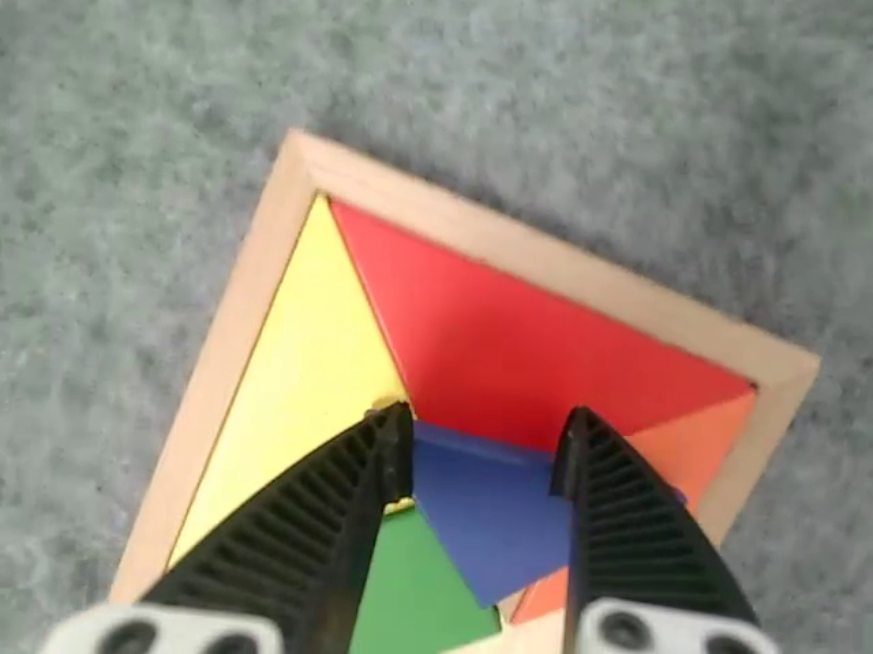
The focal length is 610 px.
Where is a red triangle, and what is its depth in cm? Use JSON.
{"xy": [495, 353], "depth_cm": 13.0}
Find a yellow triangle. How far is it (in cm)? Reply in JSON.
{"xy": [319, 368], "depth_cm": 13.1}
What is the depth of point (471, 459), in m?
0.12
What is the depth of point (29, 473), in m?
0.14
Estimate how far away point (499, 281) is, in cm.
12.7
